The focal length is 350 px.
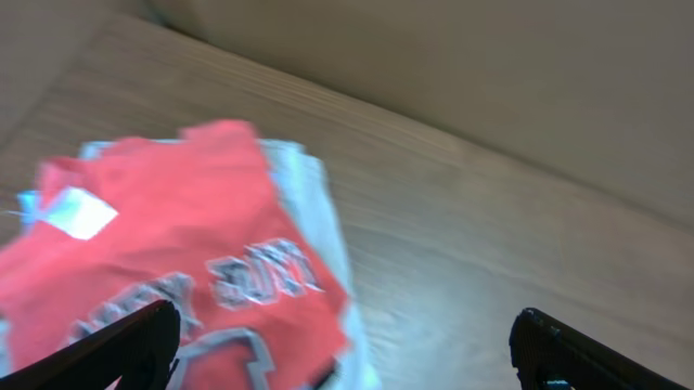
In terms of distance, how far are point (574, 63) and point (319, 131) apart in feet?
0.945

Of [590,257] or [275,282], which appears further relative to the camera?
[590,257]

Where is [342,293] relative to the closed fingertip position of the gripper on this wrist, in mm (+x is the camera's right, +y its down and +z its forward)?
(-4, 47, 199)

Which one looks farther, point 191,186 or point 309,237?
point 309,237

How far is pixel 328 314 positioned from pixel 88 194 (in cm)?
18.9

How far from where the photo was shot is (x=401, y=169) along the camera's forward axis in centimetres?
45.7

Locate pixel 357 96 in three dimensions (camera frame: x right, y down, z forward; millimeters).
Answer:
(12, -139, 495)

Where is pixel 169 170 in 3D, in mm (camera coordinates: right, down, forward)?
(-133, -19, 262)

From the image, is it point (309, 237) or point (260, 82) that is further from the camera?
point (260, 82)

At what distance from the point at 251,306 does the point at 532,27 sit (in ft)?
1.119

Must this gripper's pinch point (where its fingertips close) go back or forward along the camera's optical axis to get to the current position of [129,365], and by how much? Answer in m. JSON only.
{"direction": "back", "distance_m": 0.020}

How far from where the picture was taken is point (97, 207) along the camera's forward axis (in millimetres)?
237

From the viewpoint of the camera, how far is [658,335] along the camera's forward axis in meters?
0.428

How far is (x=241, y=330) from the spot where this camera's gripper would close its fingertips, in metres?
0.159

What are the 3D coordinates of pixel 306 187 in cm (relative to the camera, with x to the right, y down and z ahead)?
(-4.4, -0.8, 37.2)

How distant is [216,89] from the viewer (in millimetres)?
459

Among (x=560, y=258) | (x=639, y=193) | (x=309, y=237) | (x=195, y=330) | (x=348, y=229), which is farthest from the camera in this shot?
(x=639, y=193)

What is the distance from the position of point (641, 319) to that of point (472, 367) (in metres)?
0.237

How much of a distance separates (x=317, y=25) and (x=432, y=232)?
281 millimetres

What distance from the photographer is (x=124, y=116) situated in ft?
1.395

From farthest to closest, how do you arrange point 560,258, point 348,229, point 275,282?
point 560,258
point 348,229
point 275,282

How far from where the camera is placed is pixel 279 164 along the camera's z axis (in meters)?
0.321

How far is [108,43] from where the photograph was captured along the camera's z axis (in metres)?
0.459

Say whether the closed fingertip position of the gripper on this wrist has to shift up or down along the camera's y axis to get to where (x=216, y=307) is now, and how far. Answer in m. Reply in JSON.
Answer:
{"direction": "down", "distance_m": 0.039}

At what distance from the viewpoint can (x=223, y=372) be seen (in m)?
0.218

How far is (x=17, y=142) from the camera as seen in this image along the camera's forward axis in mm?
394

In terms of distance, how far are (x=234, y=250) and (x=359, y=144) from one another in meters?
0.257
